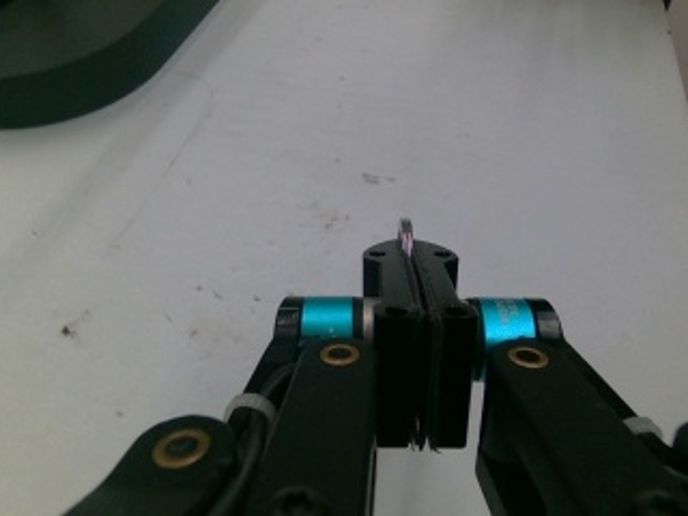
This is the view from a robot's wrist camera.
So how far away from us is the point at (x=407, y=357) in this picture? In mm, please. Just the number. 81
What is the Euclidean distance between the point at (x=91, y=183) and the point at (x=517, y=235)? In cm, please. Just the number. 20.6
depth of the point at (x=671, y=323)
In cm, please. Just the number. 18.4
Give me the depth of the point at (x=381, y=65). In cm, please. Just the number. 28.4
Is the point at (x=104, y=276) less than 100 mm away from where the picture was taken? no
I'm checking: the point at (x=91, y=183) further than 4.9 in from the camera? yes
